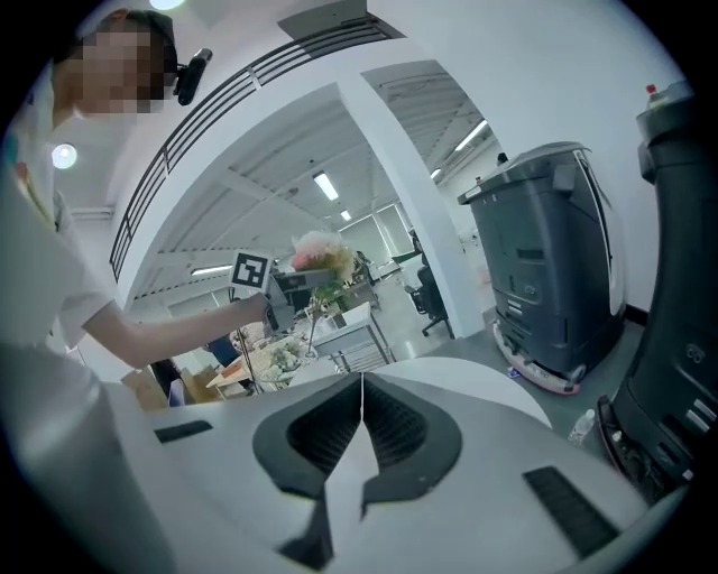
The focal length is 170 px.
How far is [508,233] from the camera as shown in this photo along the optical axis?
573mm

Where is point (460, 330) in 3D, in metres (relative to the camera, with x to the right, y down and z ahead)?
(0.812, 0.344, 1.264)

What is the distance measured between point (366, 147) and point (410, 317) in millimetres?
2983

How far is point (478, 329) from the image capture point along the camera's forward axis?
1.220m

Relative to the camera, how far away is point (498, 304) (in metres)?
0.860

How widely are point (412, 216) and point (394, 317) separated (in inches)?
82.51

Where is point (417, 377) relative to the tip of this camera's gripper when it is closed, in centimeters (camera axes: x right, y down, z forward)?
(13.8, 15.5, 25.4)

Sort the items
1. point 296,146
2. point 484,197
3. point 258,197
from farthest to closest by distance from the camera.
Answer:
point 258,197
point 296,146
point 484,197

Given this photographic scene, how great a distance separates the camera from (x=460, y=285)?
1.149 m

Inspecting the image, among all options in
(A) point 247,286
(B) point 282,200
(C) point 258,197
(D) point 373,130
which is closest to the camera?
(A) point 247,286

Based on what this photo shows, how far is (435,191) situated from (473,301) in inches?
33.62

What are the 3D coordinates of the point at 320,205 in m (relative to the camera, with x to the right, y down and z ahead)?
(-1.044, -2.092, 3.985)

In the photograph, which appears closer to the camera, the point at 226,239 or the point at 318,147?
the point at 318,147

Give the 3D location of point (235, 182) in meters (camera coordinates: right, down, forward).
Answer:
(-1.503, -1.263, 1.548)

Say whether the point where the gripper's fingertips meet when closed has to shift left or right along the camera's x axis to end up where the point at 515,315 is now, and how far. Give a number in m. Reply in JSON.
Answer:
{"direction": "right", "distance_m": 0.818}

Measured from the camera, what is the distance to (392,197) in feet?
14.655

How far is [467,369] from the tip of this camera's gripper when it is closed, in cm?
32.9

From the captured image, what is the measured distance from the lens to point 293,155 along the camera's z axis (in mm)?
1839

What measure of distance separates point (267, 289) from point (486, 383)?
42.8 cm

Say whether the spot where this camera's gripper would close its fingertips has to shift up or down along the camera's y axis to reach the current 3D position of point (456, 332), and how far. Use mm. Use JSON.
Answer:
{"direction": "down", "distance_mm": 342}

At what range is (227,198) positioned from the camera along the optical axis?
6.146 feet

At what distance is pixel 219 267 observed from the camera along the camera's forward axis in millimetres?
3195

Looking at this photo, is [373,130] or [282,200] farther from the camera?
[282,200]

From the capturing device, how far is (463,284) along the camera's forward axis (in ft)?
3.753

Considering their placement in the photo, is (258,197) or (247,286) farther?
(258,197)

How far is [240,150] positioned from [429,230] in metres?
1.798

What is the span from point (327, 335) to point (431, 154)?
4.865 metres
